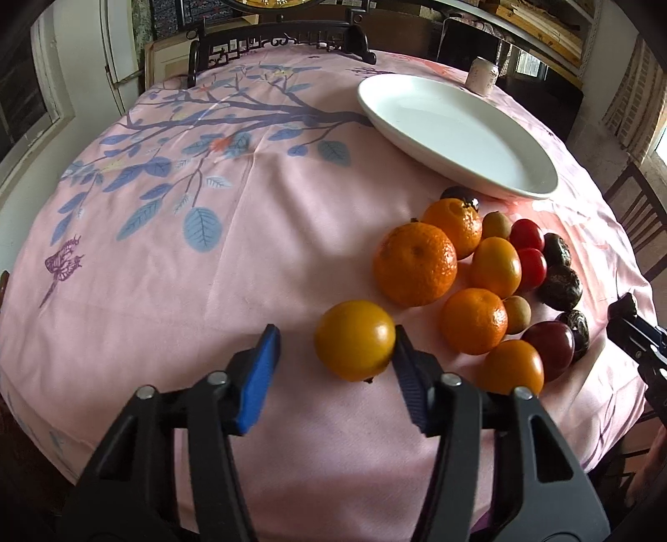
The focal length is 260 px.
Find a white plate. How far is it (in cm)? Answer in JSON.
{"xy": [448, 129], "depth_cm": 25.3}
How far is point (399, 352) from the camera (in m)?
0.099
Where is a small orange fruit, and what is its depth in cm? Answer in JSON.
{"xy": [415, 258], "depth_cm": 11.7}
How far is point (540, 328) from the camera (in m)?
0.109
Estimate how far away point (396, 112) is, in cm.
25.5
